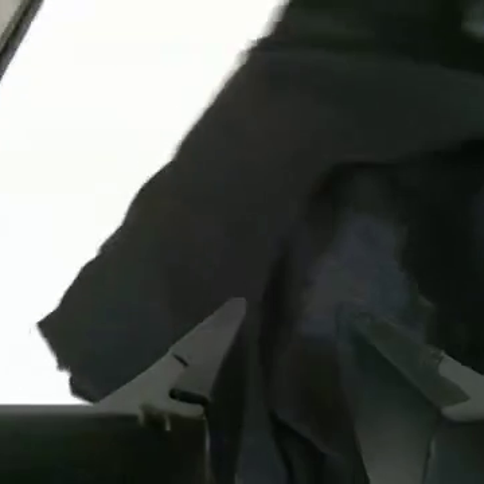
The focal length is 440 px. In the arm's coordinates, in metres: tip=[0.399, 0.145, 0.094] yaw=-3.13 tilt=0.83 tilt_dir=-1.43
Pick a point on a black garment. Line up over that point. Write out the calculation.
Black garment: pixel (405, 180)
Spot straight below the gripper: (299, 377)
Offset right in the picture ≈ 0.054 m
Offset up in the picture ≈ 0.085 m
Picture right, in the arm's axes = (cos(yaw), sin(yaw)) = (cos(-3.13), sin(-3.13)) = (-1.000, -0.012)
Picture up, in the arm's axes = (-sin(yaw), cos(yaw)) = (0.012, -1.000)
Move = offset right × picture right + offset up × picture up = 0.054 × (-1.000, -0.012) + 0.085 × (0.012, -1.000) = (-0.053, -0.086) m
Target = tip + move = (0.399, 0.145) + (-0.053, -0.086) = (0.346, 0.059) m
Length of the move = √((-0.053)² + (-0.086)²) = 0.101 m
Lined up before moving (within 0.02 m)? 0.101 ≥ 0.02, so no
